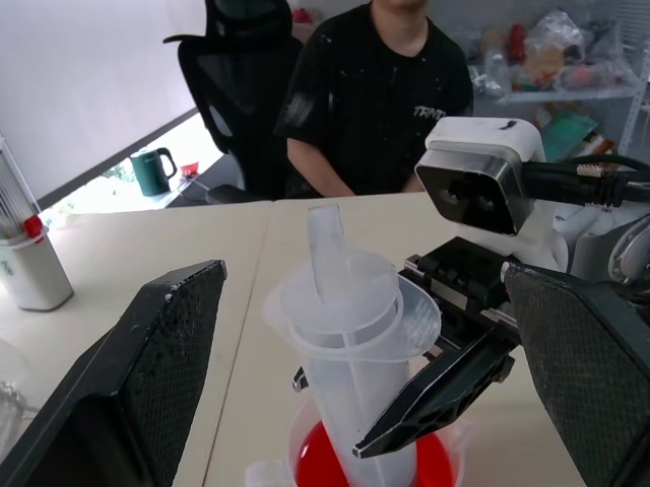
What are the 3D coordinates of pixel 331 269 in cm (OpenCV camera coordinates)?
(0.2, 0.7, 12.7)

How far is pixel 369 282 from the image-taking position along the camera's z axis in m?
0.128

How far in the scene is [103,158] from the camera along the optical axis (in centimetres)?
112.3

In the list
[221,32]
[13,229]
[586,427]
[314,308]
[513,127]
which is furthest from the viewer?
[221,32]

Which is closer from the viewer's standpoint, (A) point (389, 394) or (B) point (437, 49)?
(A) point (389, 394)

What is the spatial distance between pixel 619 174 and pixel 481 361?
83mm

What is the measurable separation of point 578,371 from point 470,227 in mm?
127

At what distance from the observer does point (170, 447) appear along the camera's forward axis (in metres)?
0.069

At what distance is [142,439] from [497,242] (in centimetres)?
16.9

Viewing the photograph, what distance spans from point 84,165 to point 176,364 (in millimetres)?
1183

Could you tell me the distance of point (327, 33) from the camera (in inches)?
33.65

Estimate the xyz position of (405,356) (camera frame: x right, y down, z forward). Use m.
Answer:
(0.027, 0.037, 0.135)

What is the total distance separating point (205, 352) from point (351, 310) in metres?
0.049

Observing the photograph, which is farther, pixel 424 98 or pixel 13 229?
pixel 424 98

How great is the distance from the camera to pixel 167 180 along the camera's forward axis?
1555mm

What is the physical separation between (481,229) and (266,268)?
1.212 ft

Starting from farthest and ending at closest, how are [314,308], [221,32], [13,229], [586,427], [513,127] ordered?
[221,32] > [13,229] > [513,127] > [314,308] > [586,427]

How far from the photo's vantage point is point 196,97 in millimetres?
1153

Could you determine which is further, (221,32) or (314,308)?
(221,32)

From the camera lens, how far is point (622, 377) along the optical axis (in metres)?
0.063

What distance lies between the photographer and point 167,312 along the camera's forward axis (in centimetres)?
7.0

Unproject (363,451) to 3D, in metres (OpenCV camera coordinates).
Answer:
(0.013, 0.073, 0.141)

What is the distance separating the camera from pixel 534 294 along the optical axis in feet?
0.281
